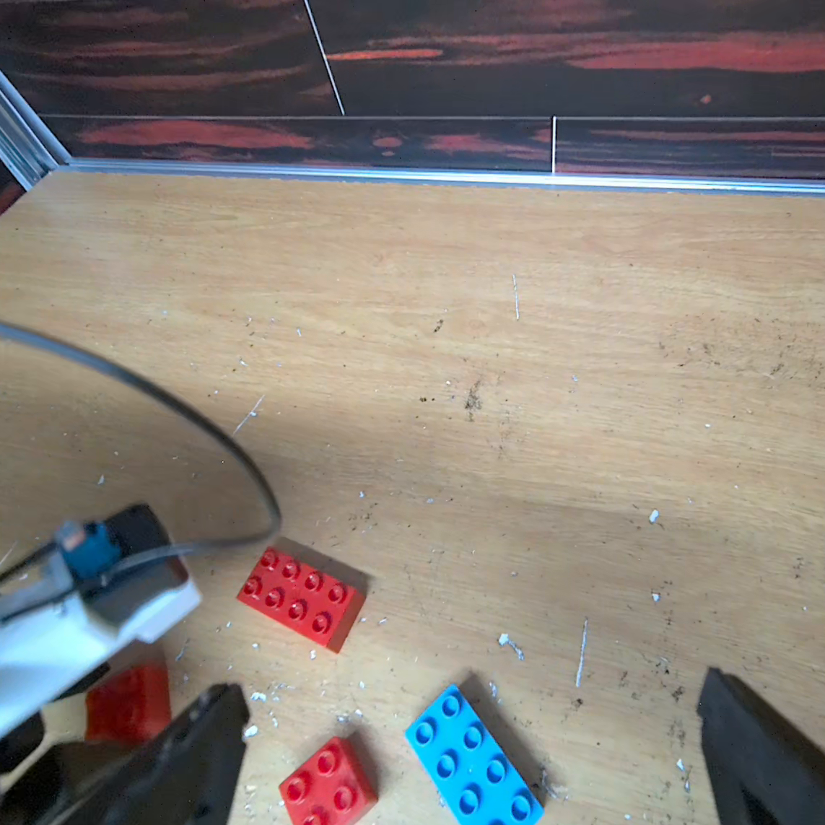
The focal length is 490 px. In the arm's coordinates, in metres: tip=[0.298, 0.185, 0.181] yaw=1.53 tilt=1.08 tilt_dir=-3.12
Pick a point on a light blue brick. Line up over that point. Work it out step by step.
Light blue brick: at (472, 771)
Going straight down, the gripper lands at: (499, 759)
Offset right in the image ~ -0.013 m
Offset up in the image ~ -0.005 m
Image right, in the arm's axes = (cos(yaw), sin(yaw)) = (cos(1.53), sin(1.53)) = (0.041, 0.999)
Image up, in the arm's axes = (-sin(yaw), cos(yaw)) = (-0.999, 0.041)
Move = offset right * image right + offset up * image up = -0.013 * (0.041, 0.999) + (-0.005) * (-0.999, 0.041) = (0.004, -0.013) m
Target = tip + move = (0.298, 0.185) + (0.004, -0.013) = (0.302, 0.172) m
Length of the move = sqrt(0.004**2 + (-0.013)**2) = 0.014 m
Lined up already (within 0.02 m)? 0.014 < 0.02, so yes
